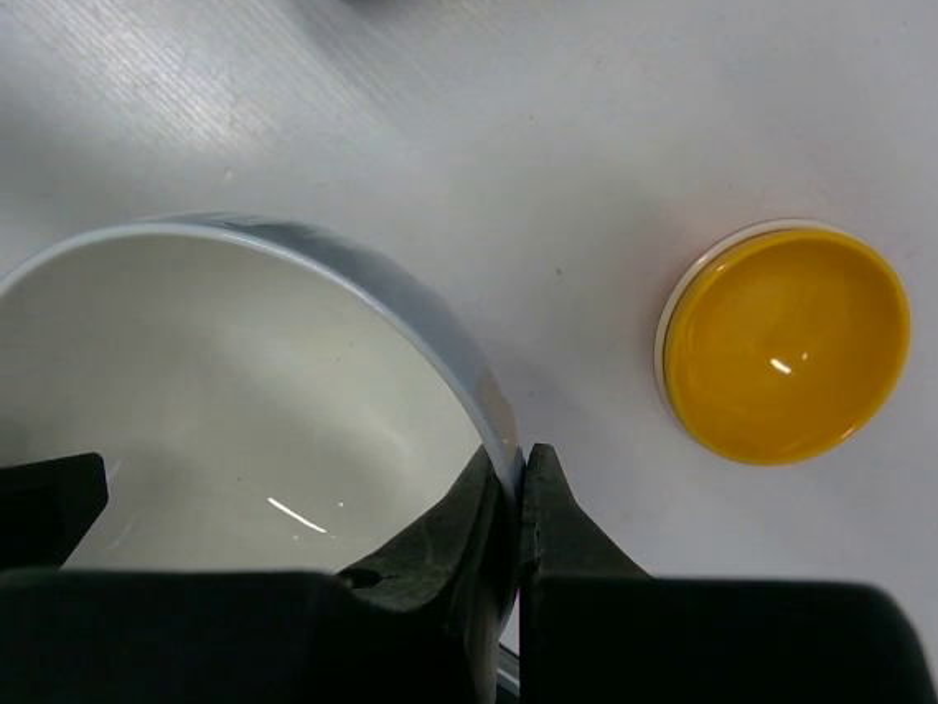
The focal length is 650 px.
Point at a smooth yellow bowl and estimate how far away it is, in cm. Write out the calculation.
Location: (785, 348)
Edges: (663, 347), (907, 347)
Apparent span = 907 − 663 = 244 px
Real span ≈ 11.3 cm
Distance from the camera = focal length × real span ÷ apparent span = 650 × 11.3 ÷ 244 = 30.1 cm
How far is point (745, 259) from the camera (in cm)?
27.7
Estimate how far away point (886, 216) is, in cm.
34.0
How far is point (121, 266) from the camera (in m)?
0.131
